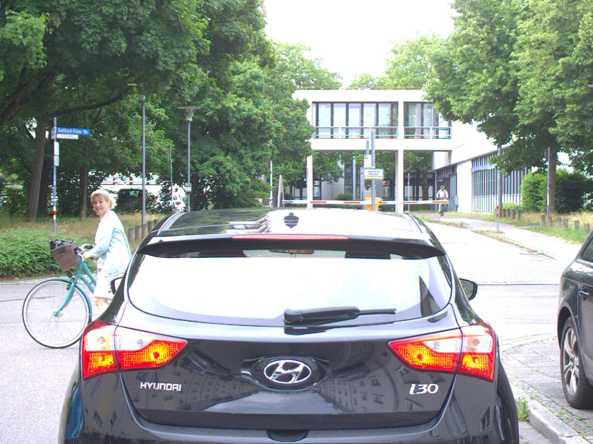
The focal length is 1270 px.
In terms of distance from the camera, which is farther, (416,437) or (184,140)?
(184,140)

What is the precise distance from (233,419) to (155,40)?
25.9m

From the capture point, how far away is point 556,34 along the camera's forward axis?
42.3 m

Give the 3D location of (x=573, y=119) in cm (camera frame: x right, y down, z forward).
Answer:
(932, -342, 4258)

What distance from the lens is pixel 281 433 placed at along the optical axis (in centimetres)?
444

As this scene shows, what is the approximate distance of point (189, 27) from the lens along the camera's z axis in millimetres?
30124

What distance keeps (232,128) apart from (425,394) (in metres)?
53.3

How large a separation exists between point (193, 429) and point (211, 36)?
87.1ft

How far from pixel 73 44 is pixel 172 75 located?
268cm

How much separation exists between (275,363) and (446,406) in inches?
26.0

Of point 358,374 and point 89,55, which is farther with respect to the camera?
point 89,55

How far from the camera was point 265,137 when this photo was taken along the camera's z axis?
58.5m

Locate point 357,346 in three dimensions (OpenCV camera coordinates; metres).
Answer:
(0.21, 0.43, 4.43)

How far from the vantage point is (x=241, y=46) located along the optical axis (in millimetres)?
36010

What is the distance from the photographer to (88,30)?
29315mm

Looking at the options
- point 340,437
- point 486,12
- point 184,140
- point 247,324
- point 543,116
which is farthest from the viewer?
point 184,140

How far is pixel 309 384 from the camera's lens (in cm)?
444

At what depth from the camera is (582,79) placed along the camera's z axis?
139 ft

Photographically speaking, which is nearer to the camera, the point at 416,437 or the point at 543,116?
the point at 416,437

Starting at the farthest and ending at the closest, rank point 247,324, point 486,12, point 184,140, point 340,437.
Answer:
point 184,140 > point 486,12 > point 247,324 > point 340,437

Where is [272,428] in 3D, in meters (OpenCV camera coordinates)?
(-0.08, 0.70, 4.33)

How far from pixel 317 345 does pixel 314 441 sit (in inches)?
13.3

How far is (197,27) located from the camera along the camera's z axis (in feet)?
99.9
